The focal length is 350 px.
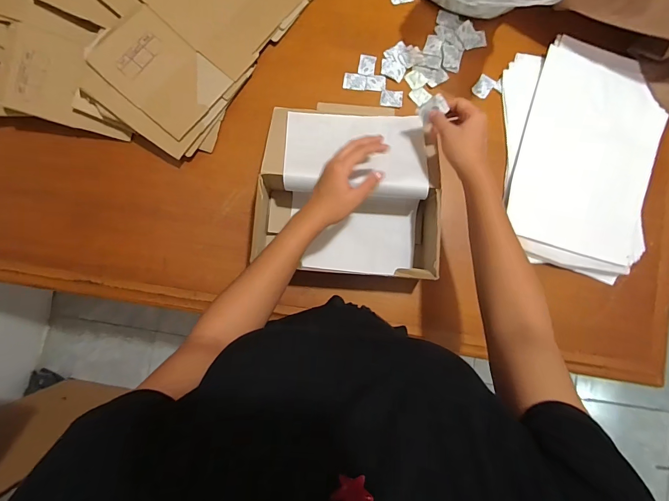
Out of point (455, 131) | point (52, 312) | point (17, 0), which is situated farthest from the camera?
point (52, 312)

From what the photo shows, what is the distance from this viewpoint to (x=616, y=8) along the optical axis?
1.740 ft

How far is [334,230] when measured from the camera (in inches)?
24.40

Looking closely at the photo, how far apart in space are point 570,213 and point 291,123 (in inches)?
19.62

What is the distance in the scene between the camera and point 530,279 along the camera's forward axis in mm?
405

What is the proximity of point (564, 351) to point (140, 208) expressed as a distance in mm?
791

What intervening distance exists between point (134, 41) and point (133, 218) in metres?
0.283

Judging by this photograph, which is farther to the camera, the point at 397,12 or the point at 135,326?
the point at 135,326

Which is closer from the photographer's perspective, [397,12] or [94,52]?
[94,52]

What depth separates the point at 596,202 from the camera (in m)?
0.613

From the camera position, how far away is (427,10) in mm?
648

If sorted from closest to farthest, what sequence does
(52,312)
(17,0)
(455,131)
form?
(455,131), (17,0), (52,312)

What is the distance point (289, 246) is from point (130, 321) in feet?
4.441

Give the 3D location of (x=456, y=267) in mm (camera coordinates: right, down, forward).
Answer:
(212, 30, 614)

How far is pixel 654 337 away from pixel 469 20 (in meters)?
0.649

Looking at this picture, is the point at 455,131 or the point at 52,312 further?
the point at 52,312

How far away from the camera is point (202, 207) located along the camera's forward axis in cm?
60.9

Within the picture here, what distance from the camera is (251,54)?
619mm

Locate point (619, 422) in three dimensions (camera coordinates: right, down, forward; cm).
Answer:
(109.4, 65.8, 135.7)

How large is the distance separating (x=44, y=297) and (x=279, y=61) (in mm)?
1348

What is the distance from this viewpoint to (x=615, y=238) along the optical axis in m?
0.616

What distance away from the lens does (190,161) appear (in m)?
0.613

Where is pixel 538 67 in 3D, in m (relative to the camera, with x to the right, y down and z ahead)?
(0.364, -0.326, 0.630)
